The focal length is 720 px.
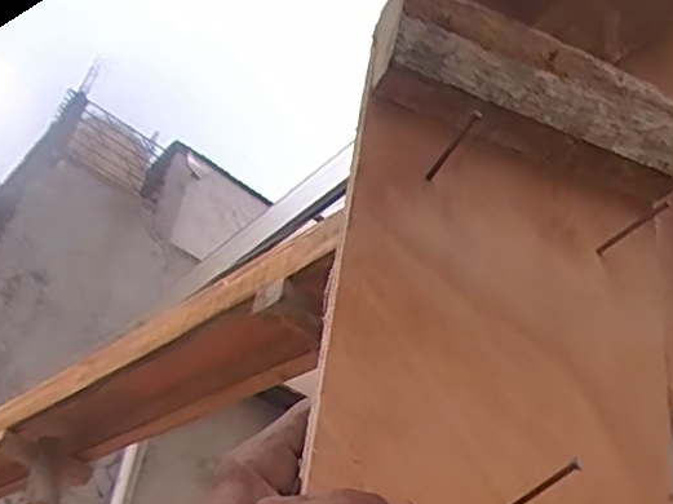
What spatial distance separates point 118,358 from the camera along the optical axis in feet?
3.89

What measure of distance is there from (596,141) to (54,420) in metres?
1.35

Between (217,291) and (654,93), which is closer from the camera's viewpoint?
(654,93)

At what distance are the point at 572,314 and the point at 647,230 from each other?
84 millimetres

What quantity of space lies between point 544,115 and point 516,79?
0.080 feet

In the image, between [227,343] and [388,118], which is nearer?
[388,118]

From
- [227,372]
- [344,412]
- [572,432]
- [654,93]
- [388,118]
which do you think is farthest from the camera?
[227,372]

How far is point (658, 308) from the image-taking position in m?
0.38

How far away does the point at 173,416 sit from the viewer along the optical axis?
1302mm

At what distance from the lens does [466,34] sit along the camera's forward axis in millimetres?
367

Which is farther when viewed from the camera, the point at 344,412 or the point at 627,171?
the point at 627,171

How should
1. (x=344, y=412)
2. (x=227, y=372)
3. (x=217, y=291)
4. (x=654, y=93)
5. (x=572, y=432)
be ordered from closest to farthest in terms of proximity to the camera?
(x=344, y=412) < (x=572, y=432) < (x=654, y=93) < (x=217, y=291) < (x=227, y=372)

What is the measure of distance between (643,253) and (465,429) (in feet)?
0.54

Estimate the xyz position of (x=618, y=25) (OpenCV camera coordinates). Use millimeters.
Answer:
(190, -153, 485)

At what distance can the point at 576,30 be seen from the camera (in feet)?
1.68

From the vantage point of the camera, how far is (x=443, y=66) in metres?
0.36

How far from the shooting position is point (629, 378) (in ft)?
1.16

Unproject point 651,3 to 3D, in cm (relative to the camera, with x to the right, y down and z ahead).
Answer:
(21.1, -16.6, 47.9)

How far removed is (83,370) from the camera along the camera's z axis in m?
1.32

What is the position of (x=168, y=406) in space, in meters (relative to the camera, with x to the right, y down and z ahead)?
(-0.327, 0.301, 1.400)

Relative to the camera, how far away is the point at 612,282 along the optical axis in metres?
0.38

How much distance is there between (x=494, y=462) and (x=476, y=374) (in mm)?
38

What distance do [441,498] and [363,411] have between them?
47 mm
